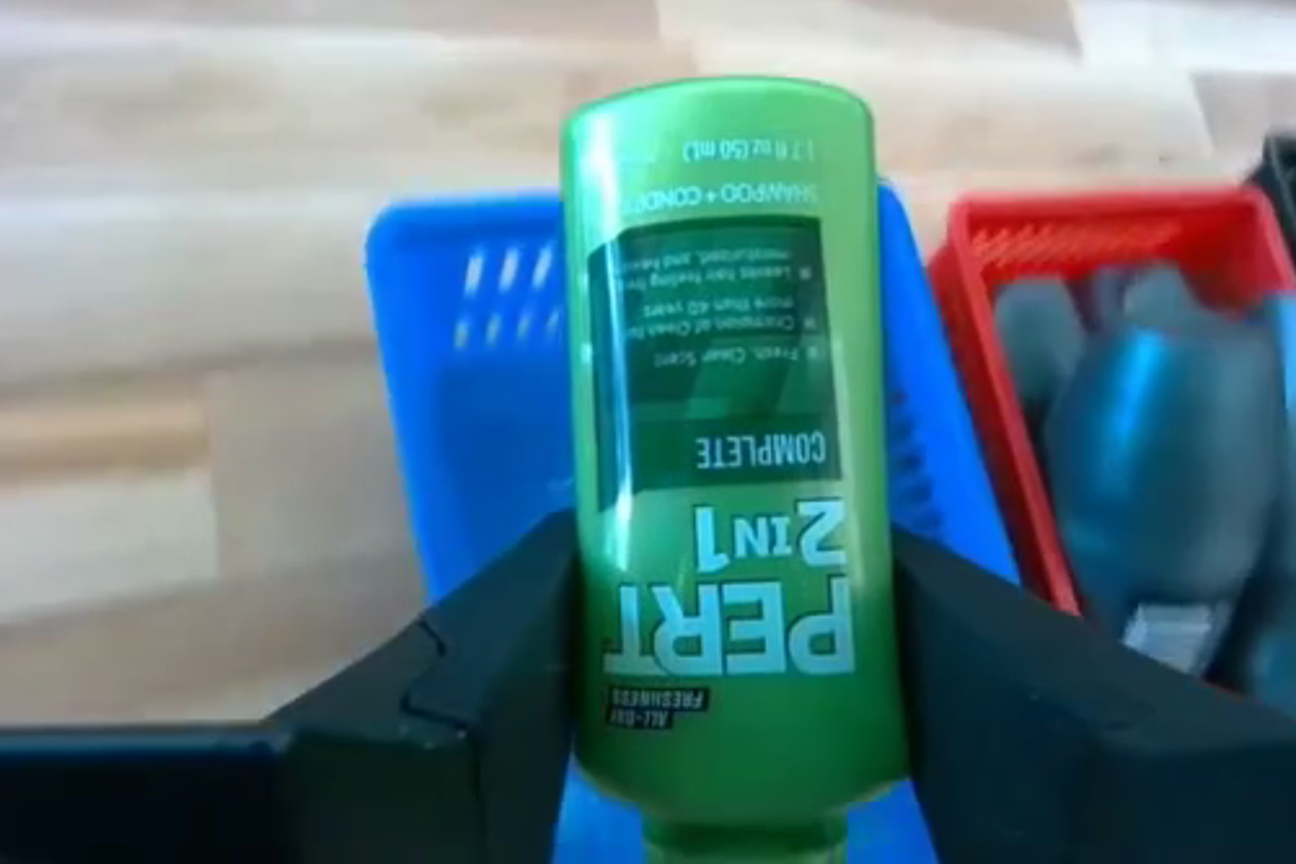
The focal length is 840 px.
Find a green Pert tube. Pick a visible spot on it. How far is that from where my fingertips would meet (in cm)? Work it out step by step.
Where the fingertips would meet: pixel (726, 552), depth ≈ 11.0 cm
Green Pert tube: pixel (715, 425), depth ≈ 8.2 cm
Forward = object depth − fingertip depth = 8.2 − 11.0 = -2.8 cm
Right of the fingertips ≈ -0.4 cm
Down from the fingertips ≈ -1.7 cm
Distance = √(forward² + right² + down²) = √((-2.8)² + (-0.4)² + (-1.7)²) = 3.3 cm
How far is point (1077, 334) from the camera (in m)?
0.21
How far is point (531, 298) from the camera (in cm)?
18.8
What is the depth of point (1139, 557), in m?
0.17
